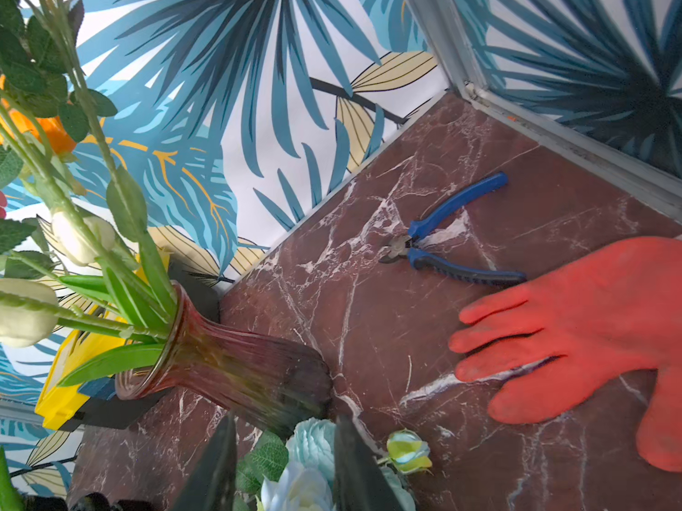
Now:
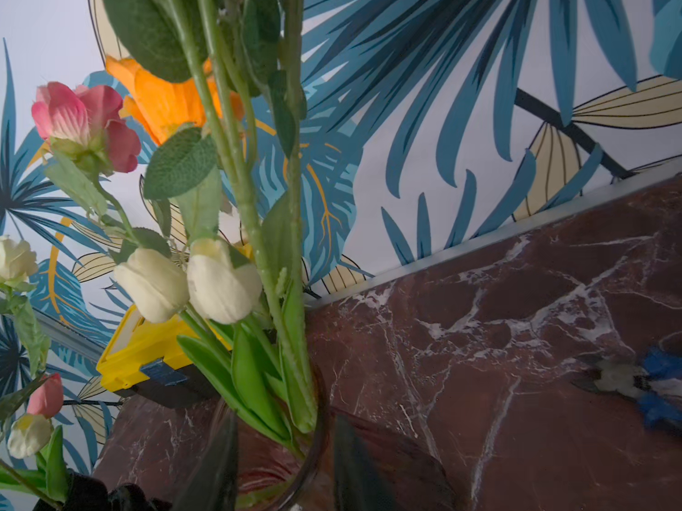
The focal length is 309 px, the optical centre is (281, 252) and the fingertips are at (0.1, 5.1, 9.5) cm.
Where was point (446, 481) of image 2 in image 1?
[318, 358]
